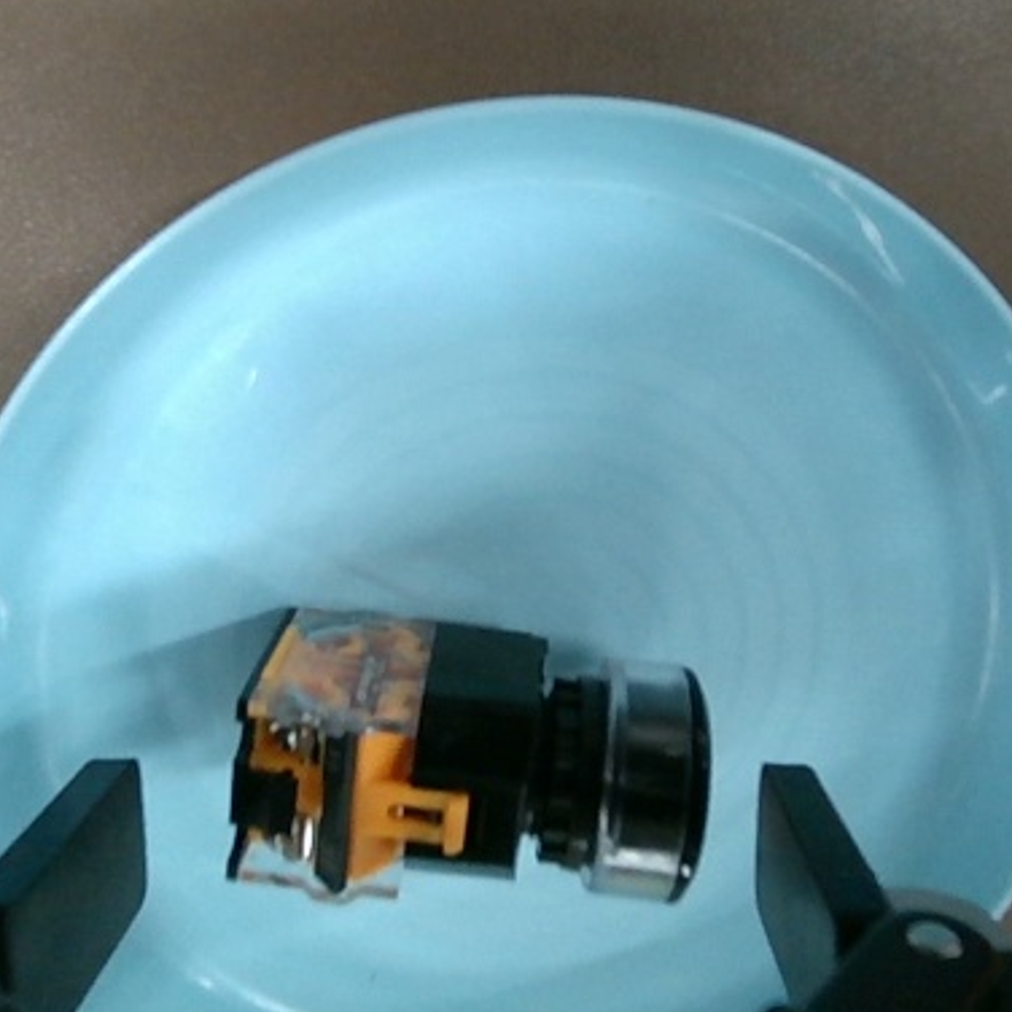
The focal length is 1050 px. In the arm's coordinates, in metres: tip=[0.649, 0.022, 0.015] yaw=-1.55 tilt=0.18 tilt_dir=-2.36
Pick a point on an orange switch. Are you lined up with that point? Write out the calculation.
Orange switch: at (456, 752)
Spot straight below the gripper: (449, 820)
Error right in the image ≈ 0.000 m
Error up in the image ≈ 0.021 m
Image right, in the arm's axes = (cos(yaw), sin(yaw)) = (cos(-1.55), sin(-1.55)) = (0.021, -1.000)
Image up, in the arm's axes = (-sin(yaw), cos(yaw)) = (1.000, 0.021)
Move = error right × image right + error up × image up = 0.000 × (0.021, -1.000) + 0.021 × (1.000, 0.021) = (0.021, 0.000) m
Goal = tip + move = (0.649, 0.022) + (0.021, 0.000) = (0.670, 0.022) m
Length of the move = √(0.021² + 0.000²) = 0.021 m
Lined up (within 0.02 m)? 0.021 ≥ 0.02, so no
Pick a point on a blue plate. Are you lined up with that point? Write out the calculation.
Blue plate: at (722, 388)
Spot straight below the gripper: (449, 820)
Error right in the image ≈ 0.046 m
Error up in the image ≈ 0.064 m
Image right, in the arm's axes = (cos(yaw), sin(yaw)) = (cos(-1.55), sin(-1.55)) = (0.021, -1.000)
Image up, in the arm's axes = (-sin(yaw), cos(yaw)) = (1.000, 0.021)
Move = error right × image right + error up × image up = 0.046 × (0.021, -1.000) + 0.064 × (1.000, 0.021) = (0.065, -0.045) m
Goal = tip + move = (0.649, 0.022) + (0.065, -0.045) = (0.714, -0.023) m
Length of the move = √(0.065² + (-0.045)²) = 0.079 m
Lined up (within 0.02 m)? 0.079 ≥ 0.02, so no
